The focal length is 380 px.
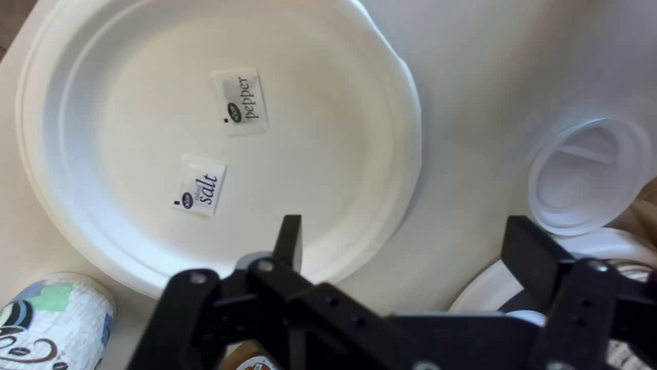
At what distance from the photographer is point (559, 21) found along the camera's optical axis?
23.4 cm

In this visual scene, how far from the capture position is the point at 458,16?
22.3cm

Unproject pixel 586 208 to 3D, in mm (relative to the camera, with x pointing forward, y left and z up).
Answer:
(300, -204, -18)

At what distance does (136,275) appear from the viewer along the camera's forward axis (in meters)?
0.241

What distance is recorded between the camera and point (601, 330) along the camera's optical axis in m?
0.082

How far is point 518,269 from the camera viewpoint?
147mm

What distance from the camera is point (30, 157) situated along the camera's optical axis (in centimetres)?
21.5

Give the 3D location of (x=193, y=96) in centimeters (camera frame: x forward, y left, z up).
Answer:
(21.9, 8.0, 5.2)

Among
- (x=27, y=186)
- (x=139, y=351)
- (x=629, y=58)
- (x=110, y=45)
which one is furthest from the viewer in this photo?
(x=629, y=58)

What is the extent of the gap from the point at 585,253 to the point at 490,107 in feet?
0.481

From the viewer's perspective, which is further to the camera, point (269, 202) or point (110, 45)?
point (269, 202)

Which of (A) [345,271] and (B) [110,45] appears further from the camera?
(A) [345,271]

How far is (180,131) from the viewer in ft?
0.743

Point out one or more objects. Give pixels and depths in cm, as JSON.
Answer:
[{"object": "white plate", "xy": [318, 154], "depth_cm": 24.6}, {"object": "pepper packet", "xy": [240, 101], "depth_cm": 22.4}, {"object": "salt packet", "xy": [203, 189], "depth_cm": 24.4}, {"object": "patterned paper cup", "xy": [61, 324], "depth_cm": 21.8}]

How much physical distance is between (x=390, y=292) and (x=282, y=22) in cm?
21.9

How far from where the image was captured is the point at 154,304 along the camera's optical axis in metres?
0.274

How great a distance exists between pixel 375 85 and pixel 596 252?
0.731 feet

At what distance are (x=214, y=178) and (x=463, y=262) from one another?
207 millimetres
